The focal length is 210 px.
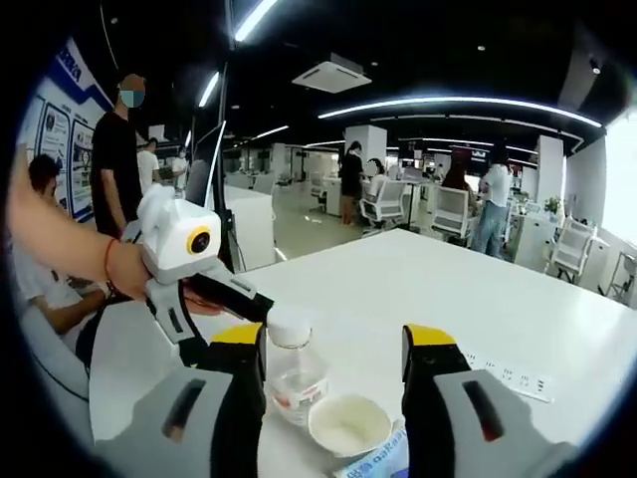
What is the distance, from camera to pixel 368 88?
3.267m

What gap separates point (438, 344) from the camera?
0.071 metres

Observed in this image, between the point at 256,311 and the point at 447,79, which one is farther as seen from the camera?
the point at 447,79

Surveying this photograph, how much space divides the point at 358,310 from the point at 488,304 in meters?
0.329

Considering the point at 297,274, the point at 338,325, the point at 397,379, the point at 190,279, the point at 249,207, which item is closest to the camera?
the point at 190,279

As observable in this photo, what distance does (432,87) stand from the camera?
8.811 feet

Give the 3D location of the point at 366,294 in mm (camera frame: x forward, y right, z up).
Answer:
(464, 85, -143)

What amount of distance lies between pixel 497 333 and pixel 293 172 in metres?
5.341

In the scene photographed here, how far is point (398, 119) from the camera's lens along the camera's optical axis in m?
4.774

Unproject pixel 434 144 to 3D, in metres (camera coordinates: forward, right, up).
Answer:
(4.717, 2.758, 2.294)

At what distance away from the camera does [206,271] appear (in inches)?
7.18

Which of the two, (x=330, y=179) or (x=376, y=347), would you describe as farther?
(x=330, y=179)

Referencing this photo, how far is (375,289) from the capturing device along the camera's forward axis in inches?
19.11

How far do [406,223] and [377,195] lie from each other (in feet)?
3.420

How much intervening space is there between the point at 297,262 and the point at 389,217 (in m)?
2.367

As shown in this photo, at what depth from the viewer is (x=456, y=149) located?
8.292 feet

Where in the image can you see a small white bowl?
(348,427)

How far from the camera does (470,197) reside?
2139 mm
